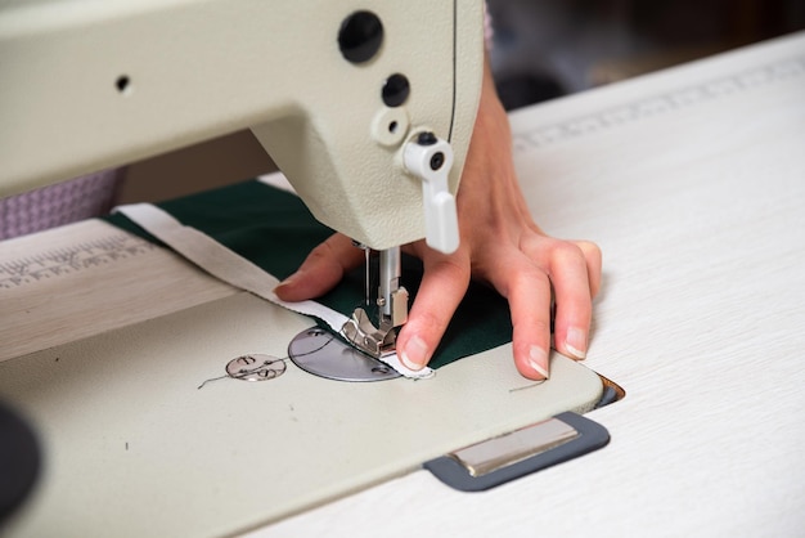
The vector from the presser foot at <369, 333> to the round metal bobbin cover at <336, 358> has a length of 1.8 cm.
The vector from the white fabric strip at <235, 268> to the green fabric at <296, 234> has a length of 5.1 cm.
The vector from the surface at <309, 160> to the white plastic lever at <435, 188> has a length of 5.2 cm.
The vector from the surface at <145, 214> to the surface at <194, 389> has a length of 23.7 cm.
